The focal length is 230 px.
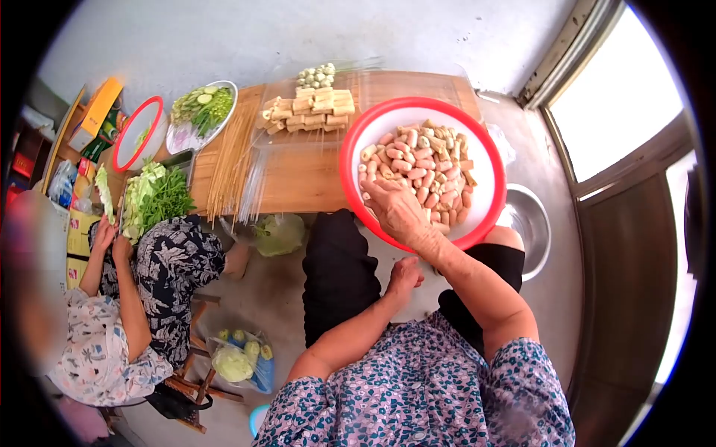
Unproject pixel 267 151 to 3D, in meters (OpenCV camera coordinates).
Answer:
(-0.252, -0.208, 0.617)

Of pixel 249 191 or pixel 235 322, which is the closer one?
pixel 249 191

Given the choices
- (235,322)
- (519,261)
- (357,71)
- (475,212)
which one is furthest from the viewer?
(235,322)

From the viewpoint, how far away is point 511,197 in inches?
29.07

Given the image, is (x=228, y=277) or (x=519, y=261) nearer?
(x=519, y=261)

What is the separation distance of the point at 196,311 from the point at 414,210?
1034 mm

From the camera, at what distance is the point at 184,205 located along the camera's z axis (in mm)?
532

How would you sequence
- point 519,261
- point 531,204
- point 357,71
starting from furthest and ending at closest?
point 531,204 → point 357,71 → point 519,261

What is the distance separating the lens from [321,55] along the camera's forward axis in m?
0.793

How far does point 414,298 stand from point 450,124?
0.632 m

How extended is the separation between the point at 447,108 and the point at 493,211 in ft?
0.814

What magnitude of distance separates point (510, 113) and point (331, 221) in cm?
121.7

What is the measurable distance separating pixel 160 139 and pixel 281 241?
67.4 centimetres

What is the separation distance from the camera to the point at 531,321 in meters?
0.225

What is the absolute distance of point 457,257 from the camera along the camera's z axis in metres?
0.310

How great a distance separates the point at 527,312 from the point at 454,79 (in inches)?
28.98

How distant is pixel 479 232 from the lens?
0.422m

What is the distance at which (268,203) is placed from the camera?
1.904ft

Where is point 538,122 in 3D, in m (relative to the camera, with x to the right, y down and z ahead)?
(1.094, -0.590, 0.922)

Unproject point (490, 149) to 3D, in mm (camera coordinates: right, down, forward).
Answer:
(318, -168, 442)

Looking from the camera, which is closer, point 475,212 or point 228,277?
point 475,212

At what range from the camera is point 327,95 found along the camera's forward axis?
1.724ft

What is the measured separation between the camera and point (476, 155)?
20.24 inches
